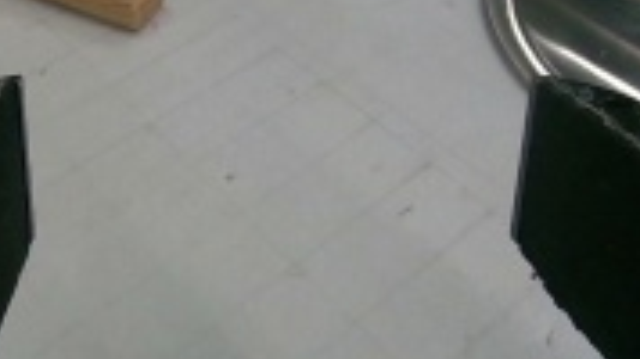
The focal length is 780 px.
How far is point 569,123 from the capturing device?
104 millimetres

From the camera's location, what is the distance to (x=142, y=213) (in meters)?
0.19

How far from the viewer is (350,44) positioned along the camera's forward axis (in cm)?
23.8

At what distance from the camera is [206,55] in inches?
9.08

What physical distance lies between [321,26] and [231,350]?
0.362 feet

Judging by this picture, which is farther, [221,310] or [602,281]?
[221,310]

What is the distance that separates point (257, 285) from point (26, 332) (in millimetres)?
53

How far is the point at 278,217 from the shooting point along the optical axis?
19.7cm

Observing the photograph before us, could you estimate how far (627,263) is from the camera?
0.09 m

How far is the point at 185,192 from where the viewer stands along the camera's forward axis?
0.654ft

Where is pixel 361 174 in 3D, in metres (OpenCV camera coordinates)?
(0.010, -0.002, 0.207)

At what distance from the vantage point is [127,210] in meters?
0.19

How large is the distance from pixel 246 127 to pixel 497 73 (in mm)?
76

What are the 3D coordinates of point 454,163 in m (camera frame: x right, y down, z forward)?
(0.034, -0.005, 0.212)

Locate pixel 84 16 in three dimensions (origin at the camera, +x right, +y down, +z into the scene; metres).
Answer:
(-0.075, -0.052, 0.238)

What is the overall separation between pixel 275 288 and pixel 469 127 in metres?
0.07

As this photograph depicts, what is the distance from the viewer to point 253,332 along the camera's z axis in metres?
0.18

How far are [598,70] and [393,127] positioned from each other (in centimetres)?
6.2

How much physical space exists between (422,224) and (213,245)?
5.1 centimetres
